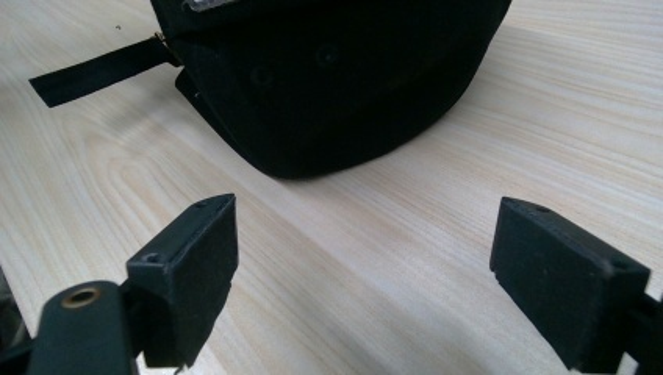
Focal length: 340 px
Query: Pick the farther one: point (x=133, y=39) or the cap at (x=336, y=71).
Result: point (x=133, y=39)
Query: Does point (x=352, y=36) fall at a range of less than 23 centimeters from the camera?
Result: yes
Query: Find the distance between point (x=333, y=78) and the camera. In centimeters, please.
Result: approx. 13.4 centimeters
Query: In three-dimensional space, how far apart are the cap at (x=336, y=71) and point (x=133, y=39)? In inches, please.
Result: approx. 10.8 inches
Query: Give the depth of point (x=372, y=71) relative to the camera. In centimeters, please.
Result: approx. 13.8 centimeters
